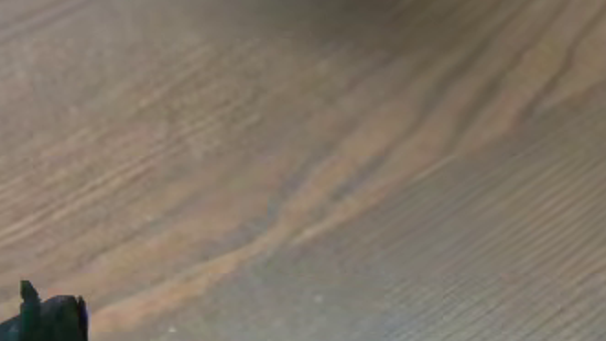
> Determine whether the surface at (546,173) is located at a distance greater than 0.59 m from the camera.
no
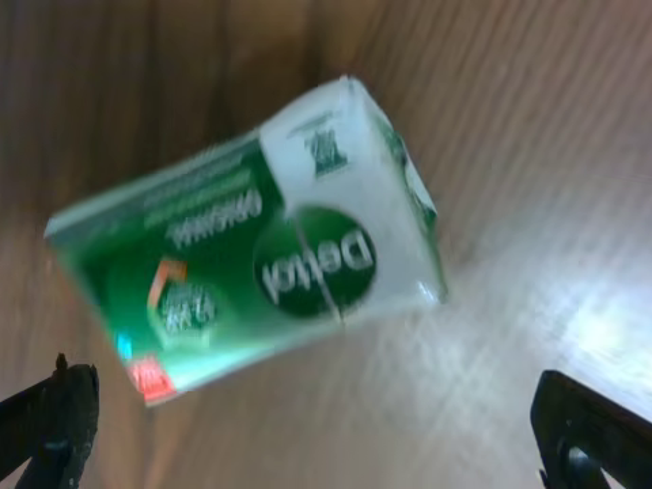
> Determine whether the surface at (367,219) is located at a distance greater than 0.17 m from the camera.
no
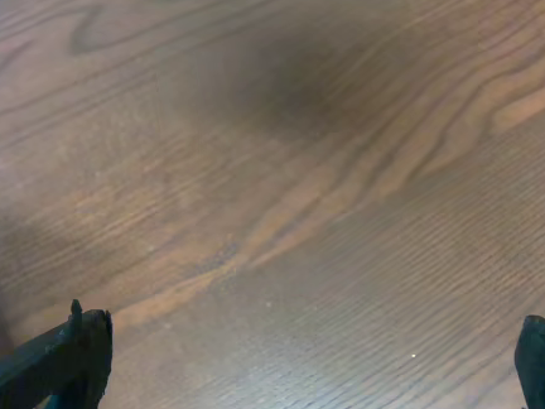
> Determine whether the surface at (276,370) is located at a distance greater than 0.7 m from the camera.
no
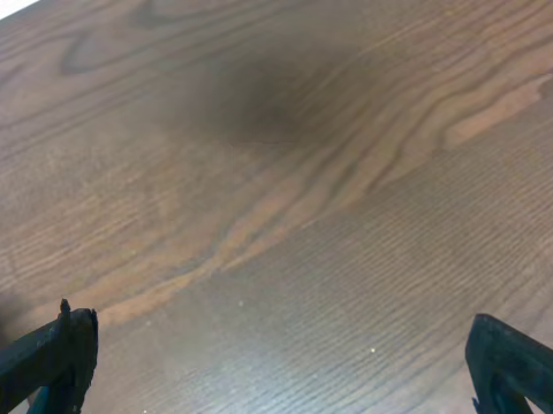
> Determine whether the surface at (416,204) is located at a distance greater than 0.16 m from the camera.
yes
